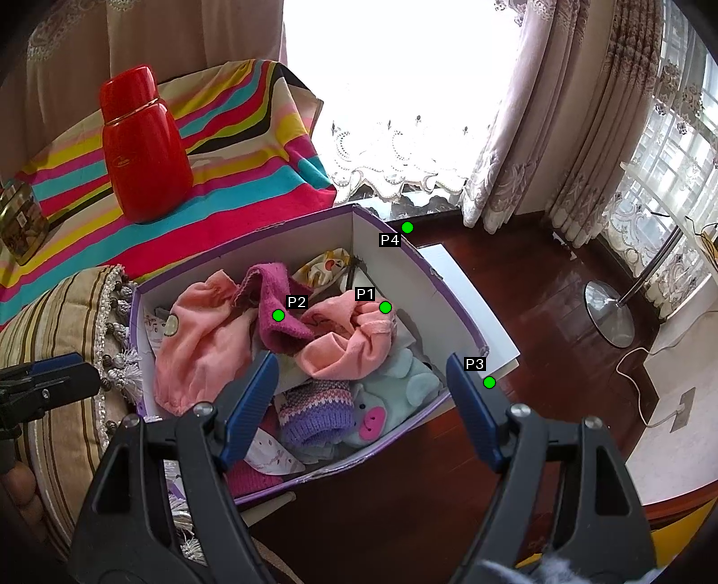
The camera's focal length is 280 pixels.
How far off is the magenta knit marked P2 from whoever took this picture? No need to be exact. Somewhere near 0.22 m.
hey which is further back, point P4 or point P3 That's point P4.
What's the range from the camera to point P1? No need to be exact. About 0.27 m from the camera.
